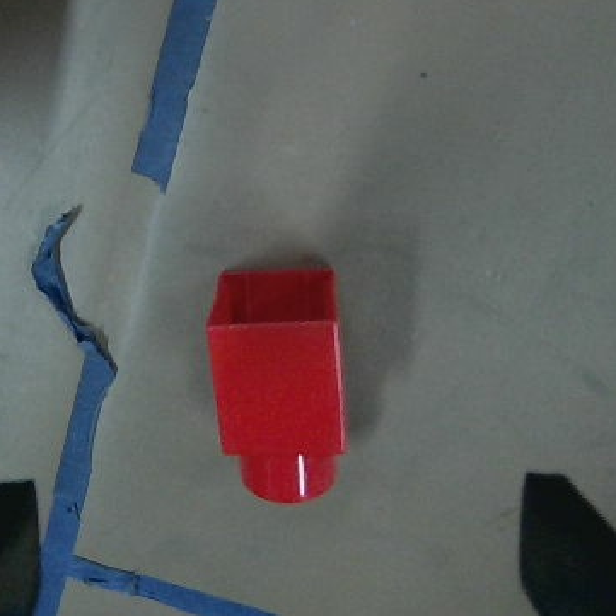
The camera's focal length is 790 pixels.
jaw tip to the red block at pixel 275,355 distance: 3.8cm
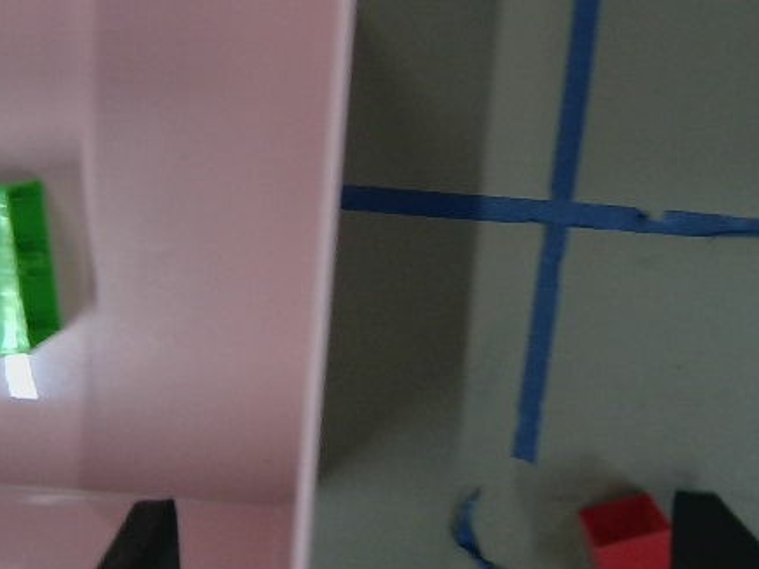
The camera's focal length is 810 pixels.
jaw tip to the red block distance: 19.7cm
